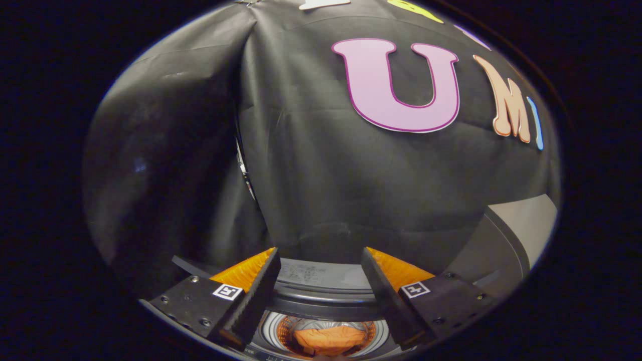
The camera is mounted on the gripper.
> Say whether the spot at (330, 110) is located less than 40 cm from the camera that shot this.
Yep.
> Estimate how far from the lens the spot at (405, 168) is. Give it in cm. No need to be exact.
About 25 cm.
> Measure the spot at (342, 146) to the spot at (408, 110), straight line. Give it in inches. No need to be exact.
About 5 in.
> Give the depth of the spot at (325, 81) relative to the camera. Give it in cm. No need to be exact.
About 21 cm.
